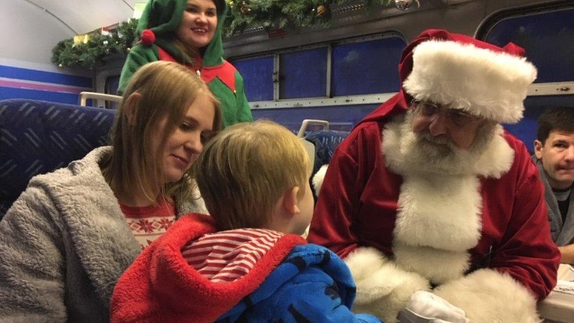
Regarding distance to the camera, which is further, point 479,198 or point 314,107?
point 314,107

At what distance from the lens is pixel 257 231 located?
878 millimetres

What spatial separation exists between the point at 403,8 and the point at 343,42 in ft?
2.81

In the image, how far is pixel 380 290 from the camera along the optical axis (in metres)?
1.35

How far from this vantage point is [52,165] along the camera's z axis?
1.34 m

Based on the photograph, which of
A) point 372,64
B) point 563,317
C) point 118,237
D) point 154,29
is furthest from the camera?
point 372,64

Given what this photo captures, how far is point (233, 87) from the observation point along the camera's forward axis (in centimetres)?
213

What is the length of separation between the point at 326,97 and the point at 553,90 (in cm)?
192

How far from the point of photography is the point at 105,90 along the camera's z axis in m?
6.57

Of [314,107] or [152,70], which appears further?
[314,107]

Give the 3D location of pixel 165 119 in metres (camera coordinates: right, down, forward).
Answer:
(-0.31, -0.11, 1.16)

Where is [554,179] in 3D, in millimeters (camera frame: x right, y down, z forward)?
(1298, 89, 2201)

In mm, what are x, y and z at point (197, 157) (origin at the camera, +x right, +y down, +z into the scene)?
(-210, -8, 1067)

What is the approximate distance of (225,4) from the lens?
7.53 ft

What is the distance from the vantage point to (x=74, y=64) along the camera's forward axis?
6324 mm

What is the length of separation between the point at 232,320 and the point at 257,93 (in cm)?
421

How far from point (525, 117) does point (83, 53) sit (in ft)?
17.9

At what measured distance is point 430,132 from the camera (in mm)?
1424

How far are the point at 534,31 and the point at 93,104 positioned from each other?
5.42 m

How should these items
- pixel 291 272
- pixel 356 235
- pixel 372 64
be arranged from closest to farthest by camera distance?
pixel 291 272 → pixel 356 235 → pixel 372 64

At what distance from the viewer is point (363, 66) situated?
390cm

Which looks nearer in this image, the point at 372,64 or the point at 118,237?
the point at 118,237

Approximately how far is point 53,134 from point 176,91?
0.46 meters
